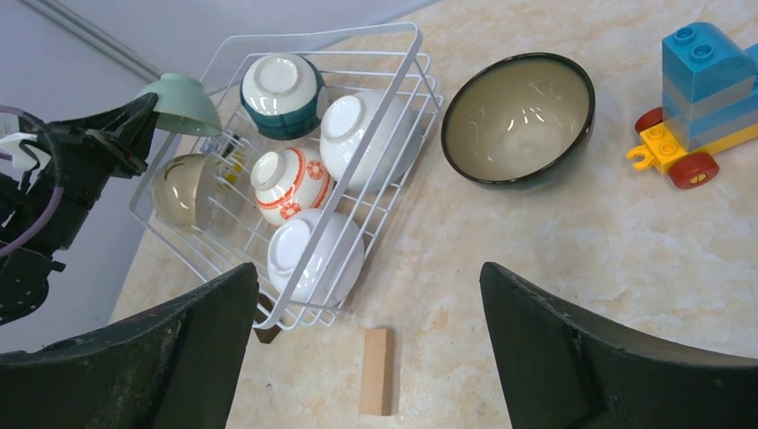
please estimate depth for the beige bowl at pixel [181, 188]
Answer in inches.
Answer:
19.4 inches
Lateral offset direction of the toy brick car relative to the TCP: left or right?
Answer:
right
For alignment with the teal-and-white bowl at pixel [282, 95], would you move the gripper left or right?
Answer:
left
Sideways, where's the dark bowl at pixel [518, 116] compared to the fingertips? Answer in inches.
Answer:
right by 5.3 inches
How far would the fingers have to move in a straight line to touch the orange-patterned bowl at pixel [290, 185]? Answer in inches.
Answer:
12.2 inches
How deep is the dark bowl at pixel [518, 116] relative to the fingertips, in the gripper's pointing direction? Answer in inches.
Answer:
8.8 inches
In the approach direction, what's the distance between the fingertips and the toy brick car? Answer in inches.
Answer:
4.5 inches
